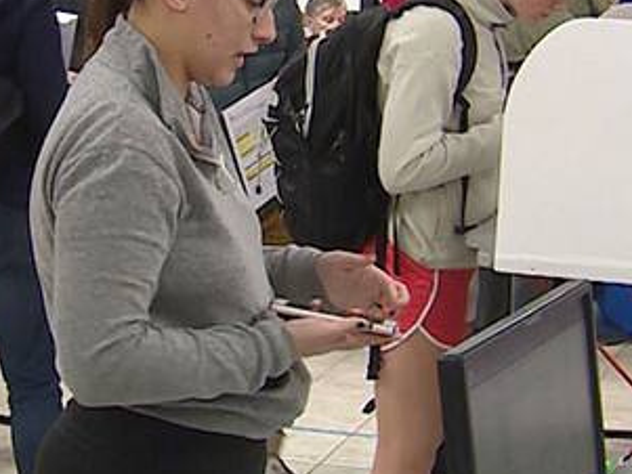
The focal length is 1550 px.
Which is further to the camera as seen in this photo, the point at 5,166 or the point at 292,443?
the point at 292,443

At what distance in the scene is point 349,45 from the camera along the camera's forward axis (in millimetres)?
3111

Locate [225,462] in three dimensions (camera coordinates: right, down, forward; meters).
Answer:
(-0.11, 0.27, 1.87)

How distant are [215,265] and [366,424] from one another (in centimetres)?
312

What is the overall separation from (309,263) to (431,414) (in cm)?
90

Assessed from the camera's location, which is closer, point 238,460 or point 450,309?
point 238,460

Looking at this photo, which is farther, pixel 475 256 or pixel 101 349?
pixel 475 256

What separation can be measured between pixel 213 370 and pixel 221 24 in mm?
424

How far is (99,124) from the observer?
1740 millimetres

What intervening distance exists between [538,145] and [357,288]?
1.58ft

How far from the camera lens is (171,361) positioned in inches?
67.7

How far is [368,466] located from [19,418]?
4.34 ft

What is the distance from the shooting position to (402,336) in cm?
294

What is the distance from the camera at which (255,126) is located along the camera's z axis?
164 inches

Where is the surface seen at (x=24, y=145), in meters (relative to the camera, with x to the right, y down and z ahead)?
(-0.64, -0.20, 3.35)

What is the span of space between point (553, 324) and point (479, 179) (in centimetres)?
140

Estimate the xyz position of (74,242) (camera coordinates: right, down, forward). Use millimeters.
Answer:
(-269, 6, 1714)

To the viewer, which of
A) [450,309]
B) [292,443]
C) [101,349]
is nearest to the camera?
[101,349]

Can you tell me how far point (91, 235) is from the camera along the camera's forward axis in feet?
5.59

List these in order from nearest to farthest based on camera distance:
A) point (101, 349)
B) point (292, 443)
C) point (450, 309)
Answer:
point (101, 349) < point (450, 309) < point (292, 443)

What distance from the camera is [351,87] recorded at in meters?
3.11

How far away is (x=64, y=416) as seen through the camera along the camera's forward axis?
6.20 feet

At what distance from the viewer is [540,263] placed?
241 centimetres
